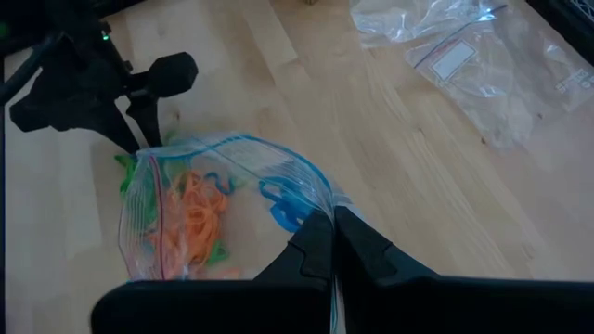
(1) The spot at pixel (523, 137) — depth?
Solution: The spot at pixel (523, 137) appears at a camera distance of 32.2 cm.
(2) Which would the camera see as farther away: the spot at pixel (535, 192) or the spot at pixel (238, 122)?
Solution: Of the pair the spot at pixel (535, 192) and the spot at pixel (238, 122), the one farther out is the spot at pixel (238, 122).
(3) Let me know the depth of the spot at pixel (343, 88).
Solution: The estimated depth of the spot at pixel (343, 88) from the camera is 37.2 cm.
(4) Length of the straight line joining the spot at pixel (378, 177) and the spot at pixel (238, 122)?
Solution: The distance from the spot at pixel (378, 177) to the spot at pixel (238, 122) is 18.0 cm.
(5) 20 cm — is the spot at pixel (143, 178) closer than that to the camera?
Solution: no
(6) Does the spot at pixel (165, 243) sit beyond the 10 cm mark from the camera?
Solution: yes
